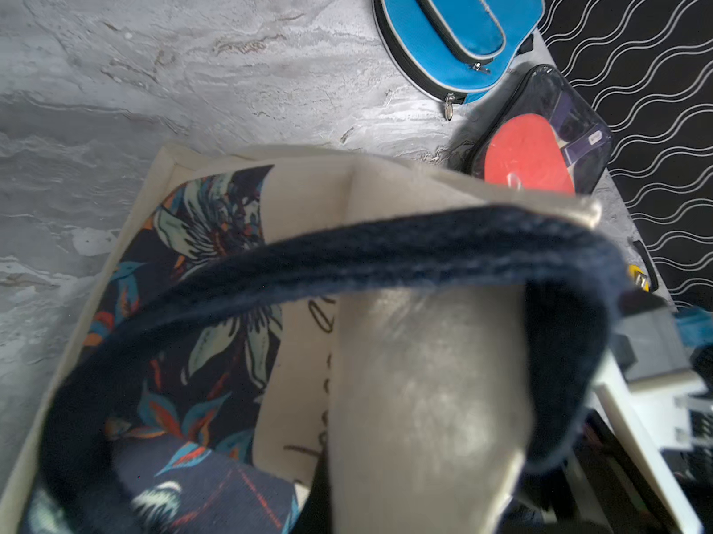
Q: Which of the surface at (487,89) and the surface at (667,433) is the camera farther from?
A: the surface at (487,89)
Q: Report the point-to-point distance between the surface at (81,203) and the surface at (137,70). (Unit: centimeters)
A: 11.7 centimeters
Q: Looking at this photo, what's the depth of the surface at (423,39), in centimeters?
A: 33.5 centimeters
Q: Tell me if the surface at (548,92) is nearer to the camera than 90 centimeters.
A: yes
